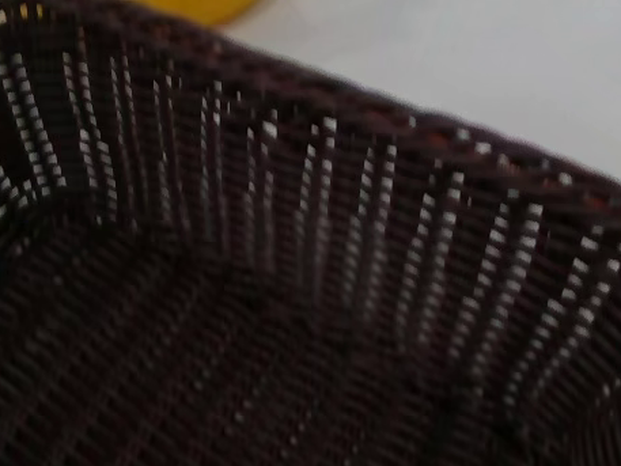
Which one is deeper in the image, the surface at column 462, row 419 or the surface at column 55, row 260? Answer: The surface at column 55, row 260.
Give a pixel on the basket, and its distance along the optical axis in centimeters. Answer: column 286, row 343, 35.7 centimetres
